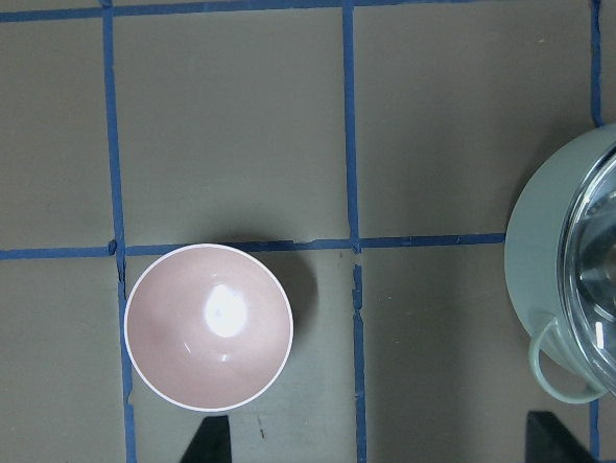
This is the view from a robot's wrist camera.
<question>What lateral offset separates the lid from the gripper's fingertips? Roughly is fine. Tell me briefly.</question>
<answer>From here, 218 mm right.</answer>
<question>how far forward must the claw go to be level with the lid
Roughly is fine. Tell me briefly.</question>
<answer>Roughly 244 mm ahead of the tips.</answer>
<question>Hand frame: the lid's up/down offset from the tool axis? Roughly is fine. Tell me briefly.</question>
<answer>A correction of 20 mm up.</answer>
